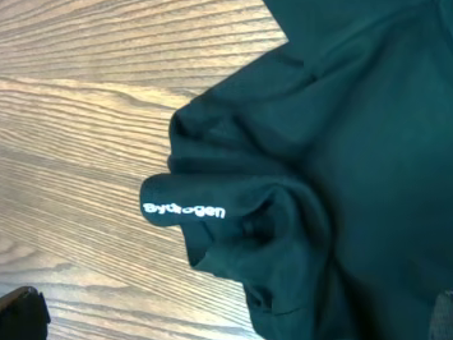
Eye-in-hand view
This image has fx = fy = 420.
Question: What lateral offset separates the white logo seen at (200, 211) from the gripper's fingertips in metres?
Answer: Left by 0.024 m

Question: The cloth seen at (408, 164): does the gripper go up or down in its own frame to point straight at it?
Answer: Down

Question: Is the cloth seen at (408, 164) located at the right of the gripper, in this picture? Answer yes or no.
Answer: Yes

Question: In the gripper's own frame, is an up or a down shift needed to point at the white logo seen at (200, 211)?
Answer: Down

